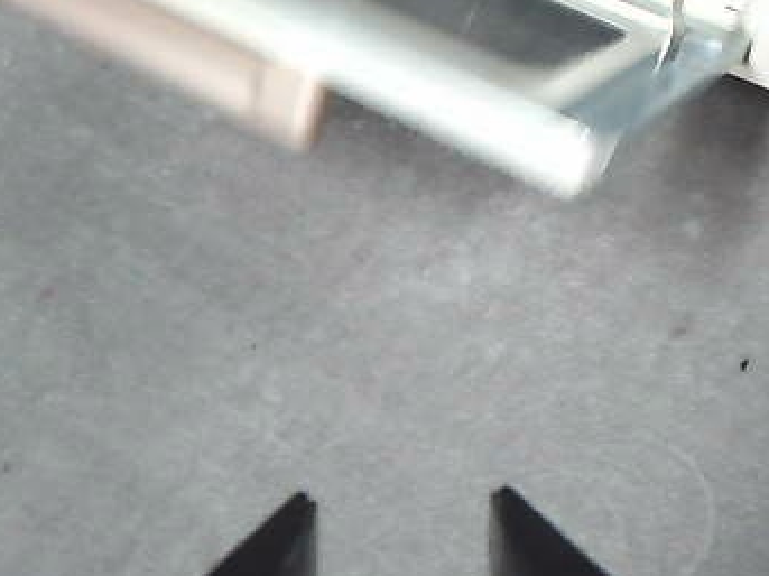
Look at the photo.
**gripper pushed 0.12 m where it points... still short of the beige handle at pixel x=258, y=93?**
Yes

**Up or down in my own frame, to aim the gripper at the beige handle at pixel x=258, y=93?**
Up

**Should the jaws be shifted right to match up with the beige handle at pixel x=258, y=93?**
No

